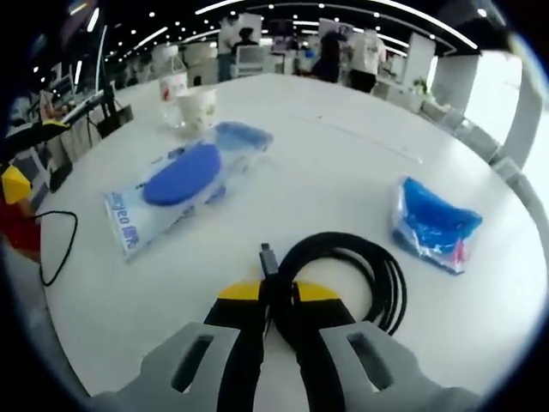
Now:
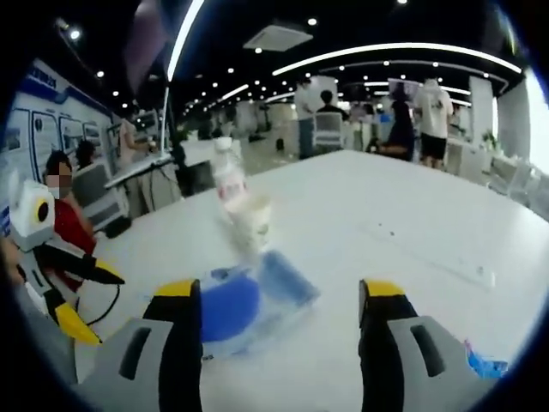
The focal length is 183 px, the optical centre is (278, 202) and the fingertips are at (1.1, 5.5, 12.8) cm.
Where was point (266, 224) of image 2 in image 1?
[213, 105]
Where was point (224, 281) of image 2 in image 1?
[182, 155]
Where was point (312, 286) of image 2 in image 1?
[265, 132]
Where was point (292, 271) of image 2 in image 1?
[245, 127]
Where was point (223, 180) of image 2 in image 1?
[168, 83]
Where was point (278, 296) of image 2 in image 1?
[236, 147]
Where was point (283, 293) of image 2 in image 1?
[240, 144]
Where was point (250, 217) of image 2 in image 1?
[199, 99]
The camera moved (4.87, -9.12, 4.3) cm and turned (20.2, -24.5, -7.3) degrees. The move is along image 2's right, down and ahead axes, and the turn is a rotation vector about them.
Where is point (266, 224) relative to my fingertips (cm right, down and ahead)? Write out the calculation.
In image 1: (213, 105)
Lens distortion: too large to triangulate
Estimated depth ≈ 26.7 cm
Right of the camera = (x − centre x) × depth / focal length = (266 − 278) × 26.7 / 183 = -1.8 cm
Down from the camera = (y − centre y) × depth / focal length = (224 − 202) × 26.7 / 183 = 3.2 cm
From the fingertips = (right, down, depth) − fingertips = (-1.8, 3.2, 26.7) − (1.1, 5.5, 12.8) = (-2.9, -2.3, 13.9) cm
If I closed now, would that point be between the fingertips? no
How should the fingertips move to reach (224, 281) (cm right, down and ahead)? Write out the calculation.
In image 1: (182, 155)
Lens distortion: too large to triangulate
Estimated depth ≈ 21.6 cm
Right of the camera ≈ -7.1 cm
Down from the camera ≈ 10.3 cm
From the fingertips = (right, down, depth) − fingertips = (-7.1, 10.3, 21.6) − (1.1, 5.5, 12.8) = (-8.2, 4.8, 8.8) cm
If I closed now, would that point be between the fingertips? no
